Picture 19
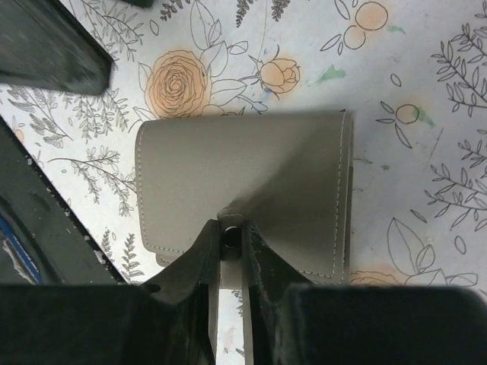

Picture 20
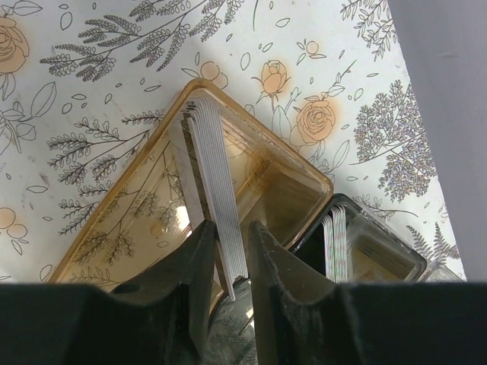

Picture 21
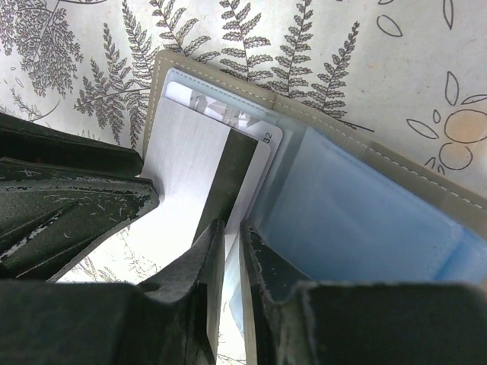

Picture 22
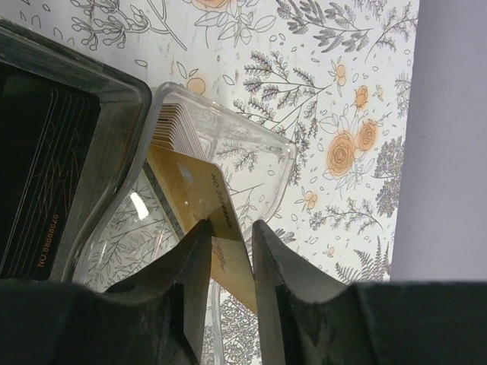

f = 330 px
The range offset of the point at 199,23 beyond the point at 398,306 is 0.158 m.
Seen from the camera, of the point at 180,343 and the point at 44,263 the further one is the point at 44,263.
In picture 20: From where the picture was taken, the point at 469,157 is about 0.248 m away.
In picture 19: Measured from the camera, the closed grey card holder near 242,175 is 0.149 m away.
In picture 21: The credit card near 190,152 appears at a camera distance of 0.148 m.
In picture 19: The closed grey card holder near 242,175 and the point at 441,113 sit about 0.084 m from each other.
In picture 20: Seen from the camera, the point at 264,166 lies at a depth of 0.208 m.
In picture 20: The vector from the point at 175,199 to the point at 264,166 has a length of 0.058 m.
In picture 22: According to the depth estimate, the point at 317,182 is 0.285 m from the camera.
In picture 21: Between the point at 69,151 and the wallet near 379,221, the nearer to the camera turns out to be the wallet near 379,221.
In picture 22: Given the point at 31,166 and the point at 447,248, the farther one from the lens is the point at 447,248.
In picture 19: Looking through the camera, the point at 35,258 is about 0.236 m away.
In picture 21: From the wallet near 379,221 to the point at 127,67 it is 0.137 m.
